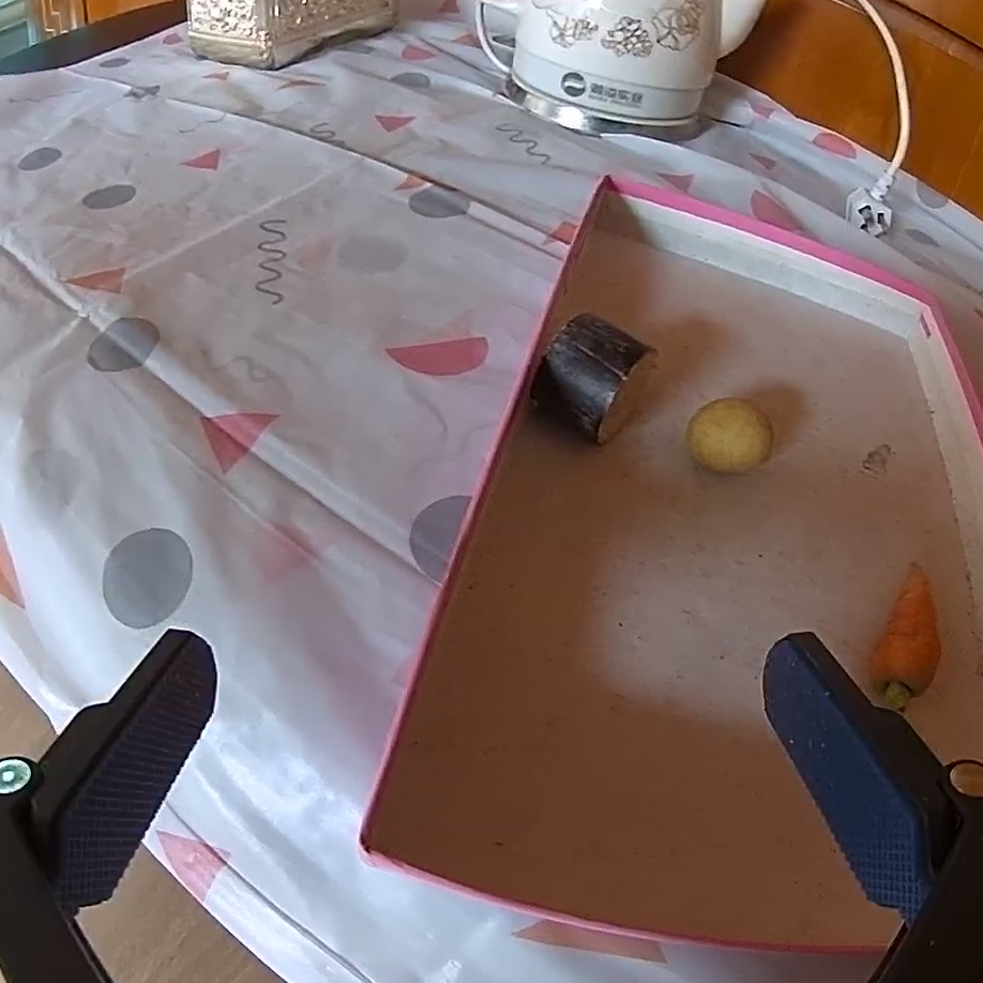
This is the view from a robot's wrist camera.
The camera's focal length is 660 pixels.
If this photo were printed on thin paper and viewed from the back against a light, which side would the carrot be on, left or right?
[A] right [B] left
[B] left
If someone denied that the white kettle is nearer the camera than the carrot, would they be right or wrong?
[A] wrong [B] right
[B] right
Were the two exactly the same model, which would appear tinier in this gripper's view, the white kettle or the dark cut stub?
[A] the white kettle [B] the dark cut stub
[A] the white kettle
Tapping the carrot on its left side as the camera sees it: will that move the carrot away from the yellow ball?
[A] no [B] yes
[B] yes
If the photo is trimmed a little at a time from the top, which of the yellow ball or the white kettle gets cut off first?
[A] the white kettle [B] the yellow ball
[A] the white kettle
